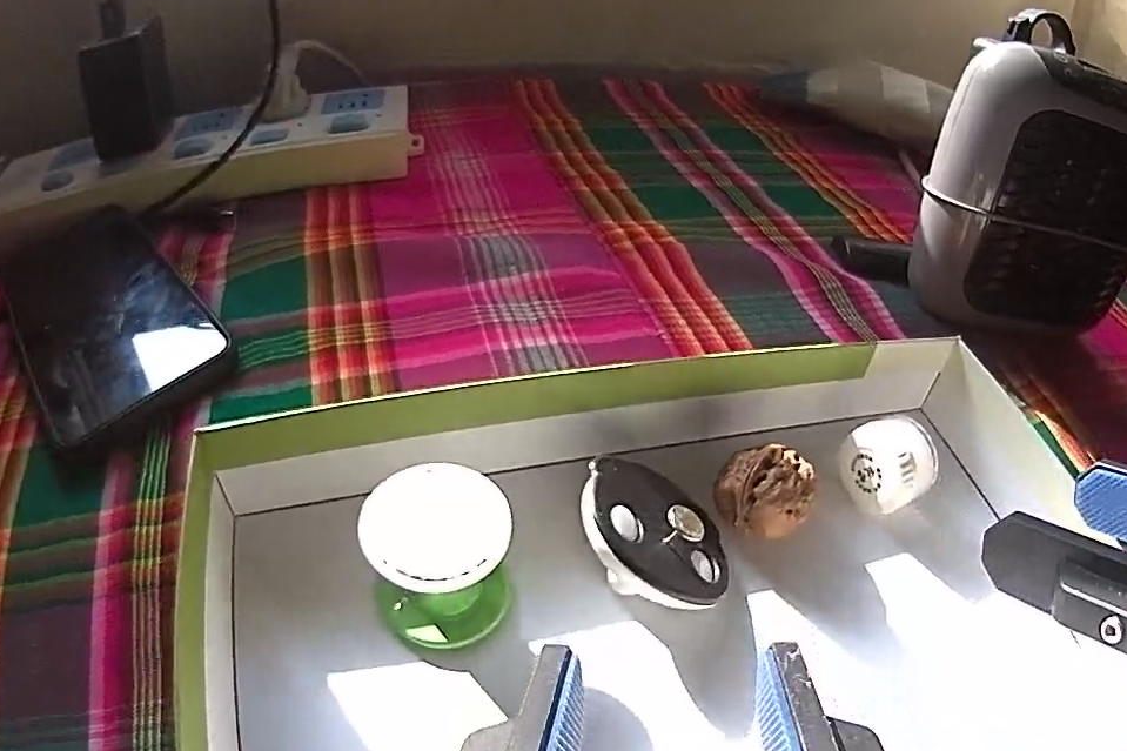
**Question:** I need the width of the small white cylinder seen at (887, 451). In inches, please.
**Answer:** 1.2 inches

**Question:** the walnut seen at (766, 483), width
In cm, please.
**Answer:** 2.7 centimetres

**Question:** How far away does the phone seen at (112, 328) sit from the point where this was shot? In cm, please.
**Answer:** 21.0 centimetres

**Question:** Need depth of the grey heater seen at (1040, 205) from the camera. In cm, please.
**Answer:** 25.6 centimetres

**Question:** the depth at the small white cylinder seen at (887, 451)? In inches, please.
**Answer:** 8.3 inches

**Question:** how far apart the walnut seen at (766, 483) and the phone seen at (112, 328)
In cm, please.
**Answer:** 24.3 centimetres

